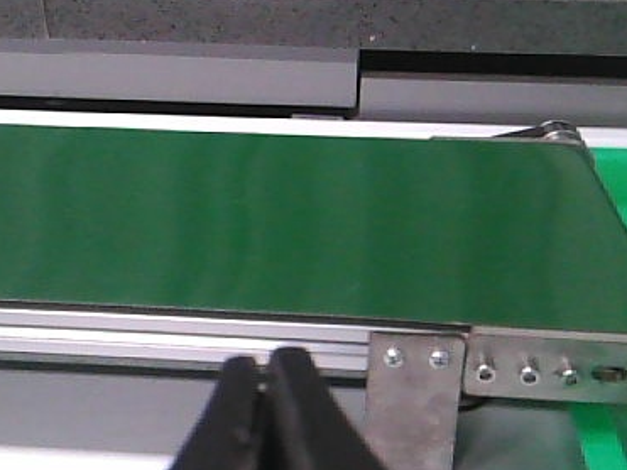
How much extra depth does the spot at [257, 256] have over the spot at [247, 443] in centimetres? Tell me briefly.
23.7 centimetres, approximately.
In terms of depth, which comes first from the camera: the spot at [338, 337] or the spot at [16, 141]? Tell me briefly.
Pretty sure it's the spot at [338, 337].
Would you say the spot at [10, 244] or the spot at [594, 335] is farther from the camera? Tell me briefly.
The spot at [10, 244], I'd say.
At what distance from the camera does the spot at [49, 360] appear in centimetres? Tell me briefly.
Somewhere near 31.8 centimetres.
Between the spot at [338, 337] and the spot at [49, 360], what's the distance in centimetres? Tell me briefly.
Estimated: 11.3 centimetres.
